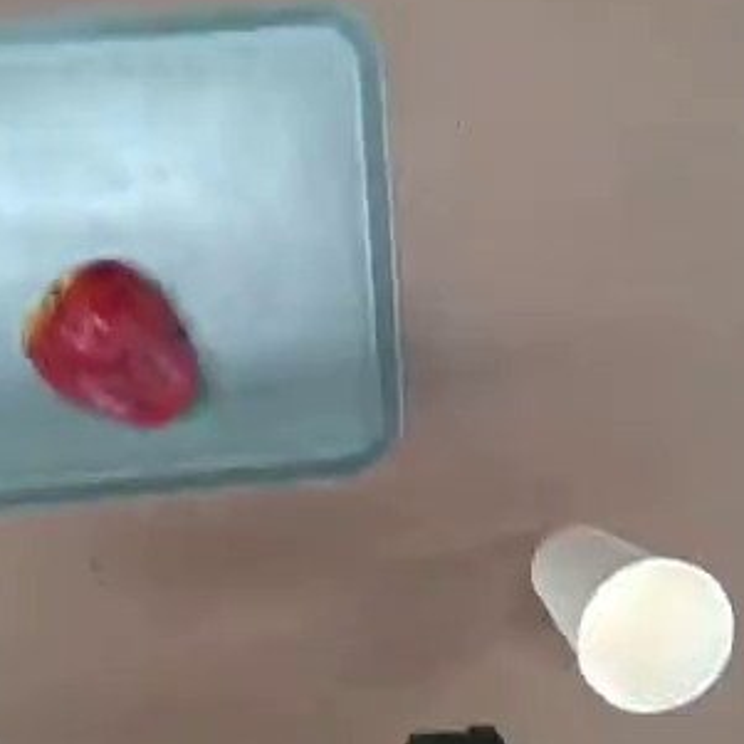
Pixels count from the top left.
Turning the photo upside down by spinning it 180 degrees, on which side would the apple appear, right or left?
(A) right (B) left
A
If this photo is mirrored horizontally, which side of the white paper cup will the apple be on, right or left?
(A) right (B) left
A
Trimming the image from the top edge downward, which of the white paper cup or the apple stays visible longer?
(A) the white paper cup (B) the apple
A
